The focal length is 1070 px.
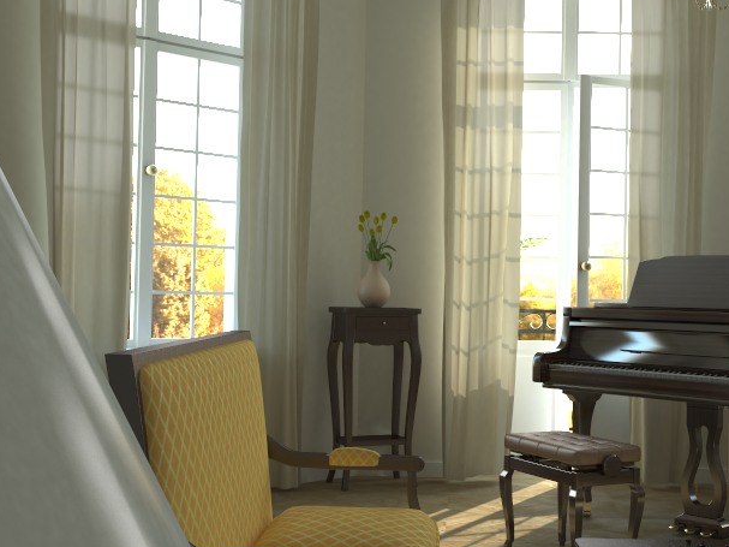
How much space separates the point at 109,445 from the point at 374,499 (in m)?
6.13

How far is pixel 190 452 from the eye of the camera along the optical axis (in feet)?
7.58

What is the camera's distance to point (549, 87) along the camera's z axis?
7.34 metres

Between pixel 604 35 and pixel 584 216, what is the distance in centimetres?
134

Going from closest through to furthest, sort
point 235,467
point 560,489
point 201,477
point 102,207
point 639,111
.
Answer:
point 201,477, point 235,467, point 560,489, point 102,207, point 639,111

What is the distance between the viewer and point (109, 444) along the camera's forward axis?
28cm

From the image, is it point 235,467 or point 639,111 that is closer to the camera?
point 235,467

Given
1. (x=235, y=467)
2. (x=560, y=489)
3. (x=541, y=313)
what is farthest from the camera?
(x=541, y=313)

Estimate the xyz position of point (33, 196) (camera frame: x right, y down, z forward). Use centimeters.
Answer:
(-173, -40, 565)

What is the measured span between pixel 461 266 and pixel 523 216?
745 millimetres

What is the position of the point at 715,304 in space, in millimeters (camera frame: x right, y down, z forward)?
(1737, 155, 5195)

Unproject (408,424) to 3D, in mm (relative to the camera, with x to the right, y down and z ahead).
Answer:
(281, 952, 6700)

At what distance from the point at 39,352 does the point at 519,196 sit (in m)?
6.71

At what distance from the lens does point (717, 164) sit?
695 cm

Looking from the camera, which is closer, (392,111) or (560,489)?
(560,489)

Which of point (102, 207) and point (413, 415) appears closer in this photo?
point (102, 207)

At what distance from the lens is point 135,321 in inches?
251

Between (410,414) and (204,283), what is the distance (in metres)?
1.52

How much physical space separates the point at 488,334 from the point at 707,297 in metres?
1.93

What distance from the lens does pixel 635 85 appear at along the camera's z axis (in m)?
6.83

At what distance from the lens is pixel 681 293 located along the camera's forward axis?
5.37 metres

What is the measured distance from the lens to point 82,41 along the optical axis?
223 inches

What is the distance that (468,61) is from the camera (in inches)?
273
